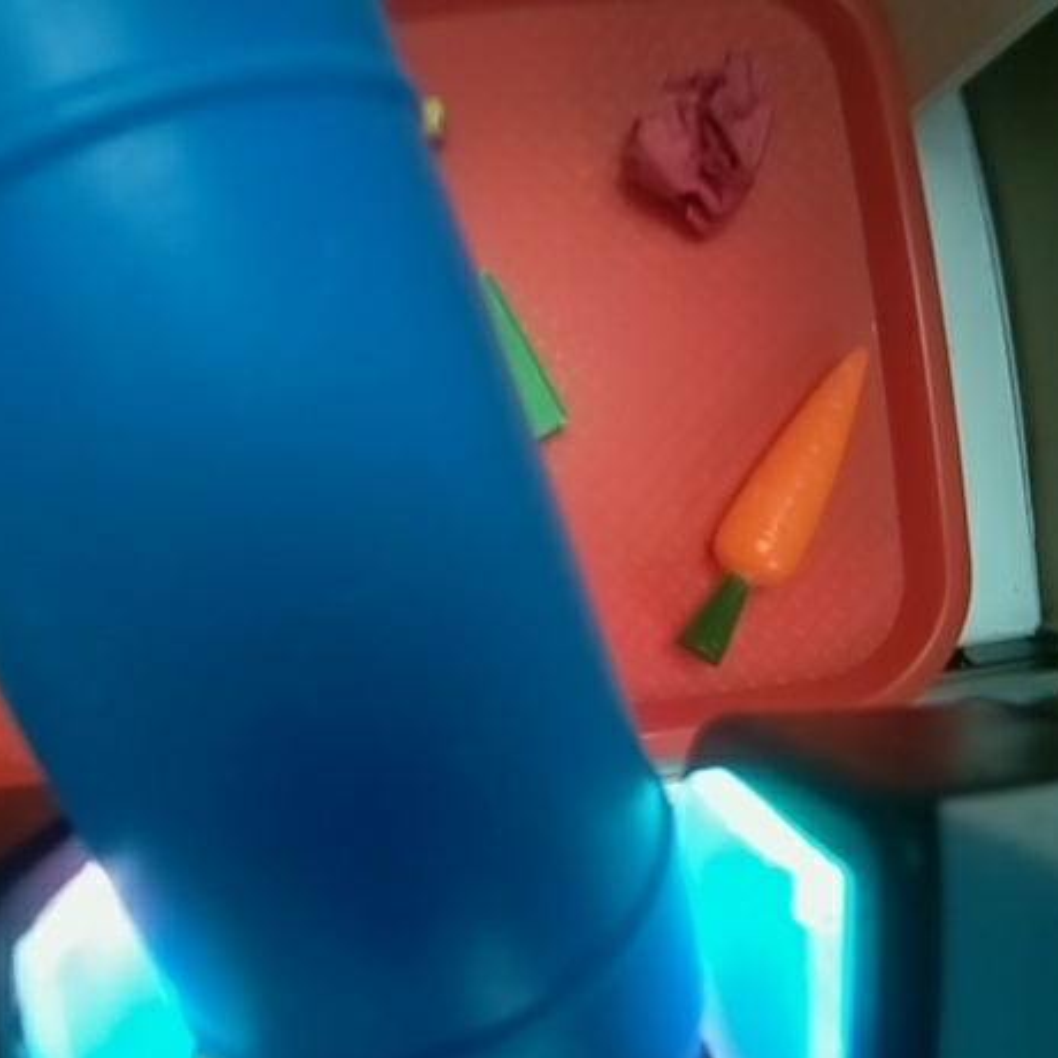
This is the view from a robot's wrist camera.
- How wide is the crumpled red cloth where the fingers would close on it?
[A] 2.7 inches
[B] 1.7 inches
- B
- Looking at this photo, what's the depth of the toy carrot?
[A] 18.8 inches
[B] 60.8 inches
[C] 33.8 inches
[D] 10.5 inches
- D
- Distance from the blue bottle at pixel (224,576) to the crumpled red cloth at pixel (700,141)?
[A] 10.6 inches
[B] 20.4 inches
- A
